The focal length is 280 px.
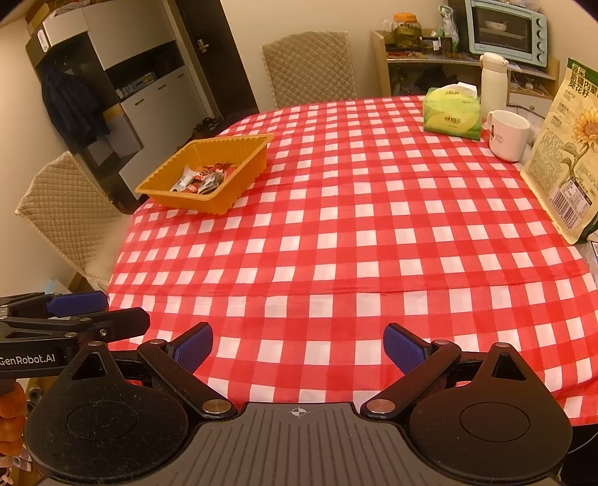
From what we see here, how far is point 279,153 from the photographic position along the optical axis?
0.595m

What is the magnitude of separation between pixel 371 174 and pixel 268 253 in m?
0.227

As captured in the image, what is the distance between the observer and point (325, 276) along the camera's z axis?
1.146 feet

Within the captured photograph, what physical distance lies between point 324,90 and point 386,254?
3.853ft

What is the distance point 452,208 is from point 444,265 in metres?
0.114

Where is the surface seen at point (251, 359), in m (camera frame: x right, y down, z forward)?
(-0.055, 0.116, 0.303)

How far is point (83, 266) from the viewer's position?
1.110 meters

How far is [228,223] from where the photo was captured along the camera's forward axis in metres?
0.470

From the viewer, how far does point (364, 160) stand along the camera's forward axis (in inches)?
19.65

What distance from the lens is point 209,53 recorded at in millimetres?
2491

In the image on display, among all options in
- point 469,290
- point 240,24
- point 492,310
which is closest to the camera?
point 492,310

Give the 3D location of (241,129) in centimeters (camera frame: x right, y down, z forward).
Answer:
(-17.2, -38.5, 76.0)

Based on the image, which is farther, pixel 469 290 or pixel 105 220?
pixel 105 220

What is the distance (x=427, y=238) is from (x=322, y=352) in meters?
0.205

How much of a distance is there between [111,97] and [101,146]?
501 millimetres

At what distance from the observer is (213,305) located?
0.362 metres

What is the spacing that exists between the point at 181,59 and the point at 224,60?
515mm

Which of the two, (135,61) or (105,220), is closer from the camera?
(105,220)

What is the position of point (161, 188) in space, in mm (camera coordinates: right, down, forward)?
(-320, -162, 581)

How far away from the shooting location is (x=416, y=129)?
54.2cm

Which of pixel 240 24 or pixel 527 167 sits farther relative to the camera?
pixel 240 24

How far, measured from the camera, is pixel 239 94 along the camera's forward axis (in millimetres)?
2904

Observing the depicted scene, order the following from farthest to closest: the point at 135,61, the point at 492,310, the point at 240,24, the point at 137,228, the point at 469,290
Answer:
the point at 135,61, the point at 240,24, the point at 137,228, the point at 469,290, the point at 492,310
